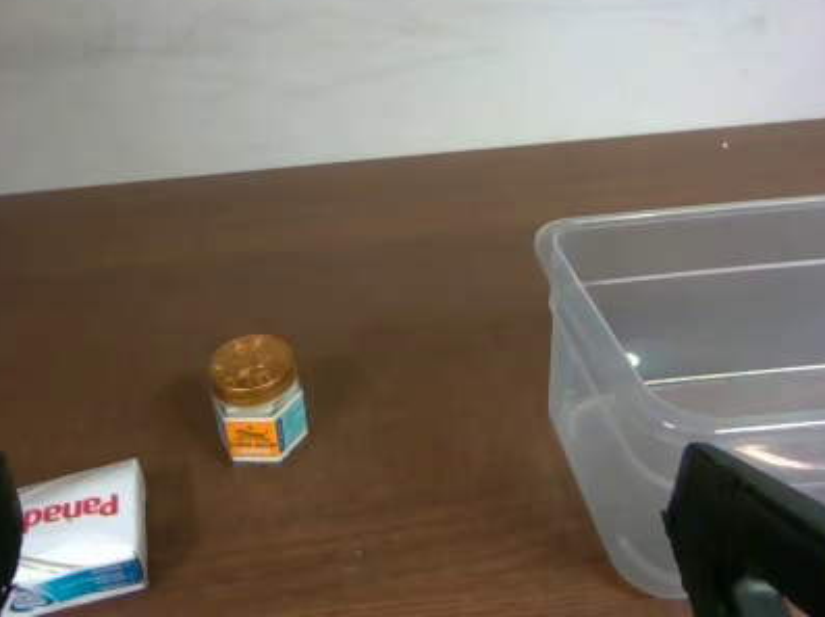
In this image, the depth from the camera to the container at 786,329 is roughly thirty-three centimetres.
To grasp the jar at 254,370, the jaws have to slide left.
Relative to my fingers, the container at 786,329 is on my right.
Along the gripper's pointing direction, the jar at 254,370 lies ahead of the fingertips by seventeen centimetres.
